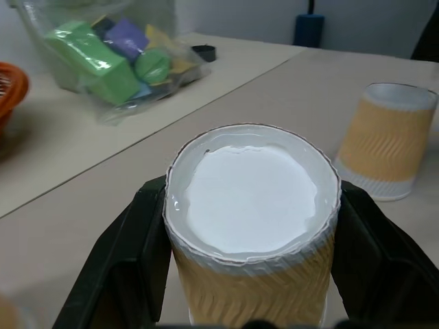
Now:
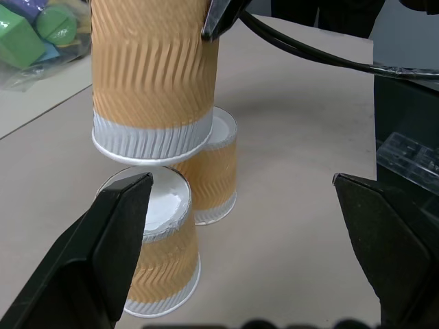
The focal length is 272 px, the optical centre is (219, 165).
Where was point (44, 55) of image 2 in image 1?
[138, 93]
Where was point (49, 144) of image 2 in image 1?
[128, 178]
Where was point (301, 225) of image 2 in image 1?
out of view
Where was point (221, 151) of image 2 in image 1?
hidden
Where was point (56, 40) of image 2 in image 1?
[150, 78]
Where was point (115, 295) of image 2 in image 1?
on the gripper
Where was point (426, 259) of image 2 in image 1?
on the gripper
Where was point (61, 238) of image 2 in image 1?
on the gripper
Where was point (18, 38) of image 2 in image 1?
[117, 76]
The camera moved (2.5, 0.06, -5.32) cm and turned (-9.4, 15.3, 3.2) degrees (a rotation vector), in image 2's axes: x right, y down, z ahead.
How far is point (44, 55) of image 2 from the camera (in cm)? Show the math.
In image 1: (138, 93)
Lens distortion: small
Corrected for the turn = (138, 93) rotated by (9.4, -15.3, -3.2) degrees = (35, 37)
Shift in y = 37 - 55 = -18 px
Pixels from centre = 37 - 165 = -128 px
Depth = (focal length * move down - pixels from centre * move ahead) / shift = (272 * 0.06 - (-128) * (-5.32)) / (-18) = (16.32 - 680.96) / (-18) = -664.64 / (-18) = 36.9 cm
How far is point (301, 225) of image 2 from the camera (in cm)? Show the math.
In image 1: out of view, so can't triangulate
Depth ~ 23.6 cm
